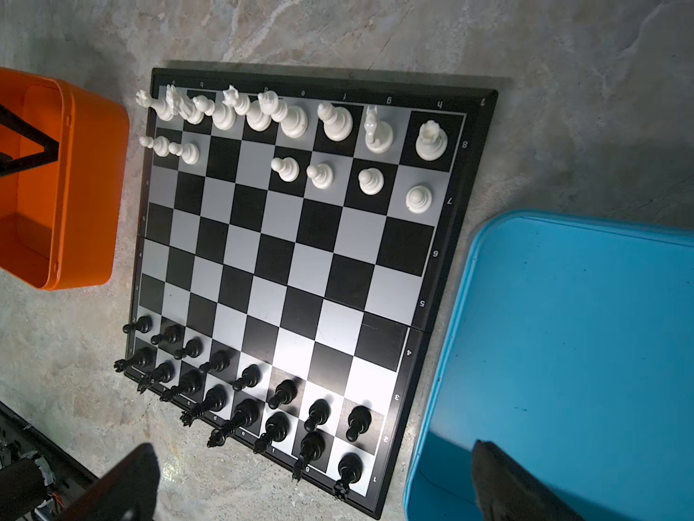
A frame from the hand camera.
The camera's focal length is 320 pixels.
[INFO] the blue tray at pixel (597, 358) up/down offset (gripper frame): 3.6 cm down
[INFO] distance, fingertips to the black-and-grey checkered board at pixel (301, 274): 15.9 cm
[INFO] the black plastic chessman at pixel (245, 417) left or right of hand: Left
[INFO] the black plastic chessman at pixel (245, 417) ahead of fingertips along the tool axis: 12.6 cm
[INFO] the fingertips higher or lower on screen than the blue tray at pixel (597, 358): Lower
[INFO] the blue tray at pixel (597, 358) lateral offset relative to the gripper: 16.9 cm to the right
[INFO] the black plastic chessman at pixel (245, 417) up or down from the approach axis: Down
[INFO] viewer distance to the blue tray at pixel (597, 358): 18.8 cm
